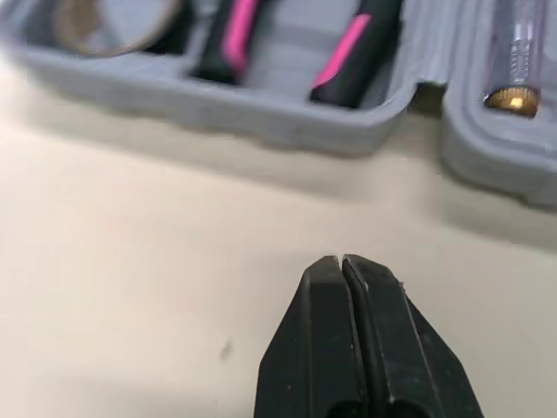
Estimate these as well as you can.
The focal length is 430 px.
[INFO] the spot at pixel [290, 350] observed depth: 6.5 cm
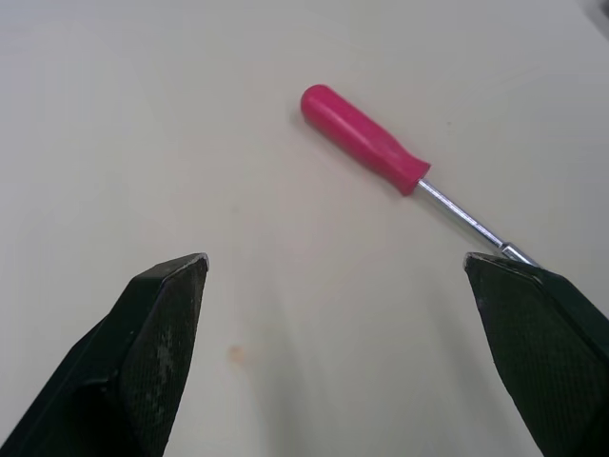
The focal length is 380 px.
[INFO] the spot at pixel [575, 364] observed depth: 6.1 cm
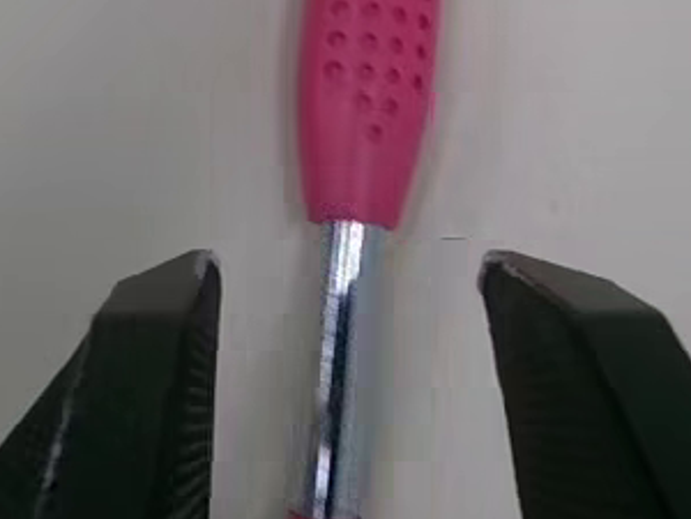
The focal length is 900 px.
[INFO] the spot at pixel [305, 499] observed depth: 12.8 cm
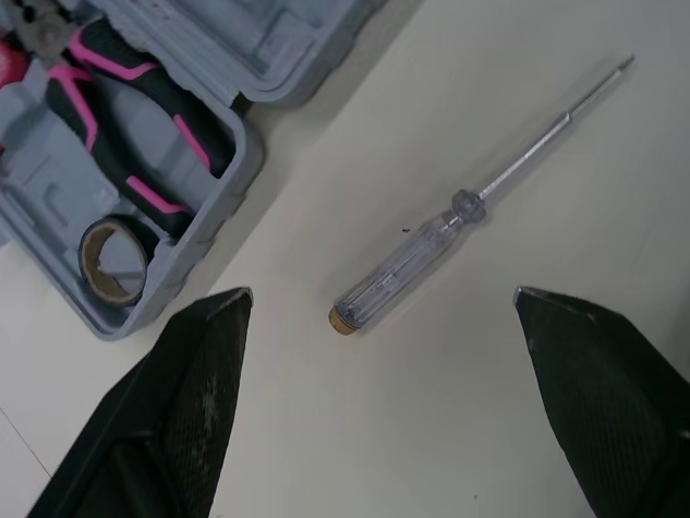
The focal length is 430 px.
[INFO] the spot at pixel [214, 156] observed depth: 16.2 cm
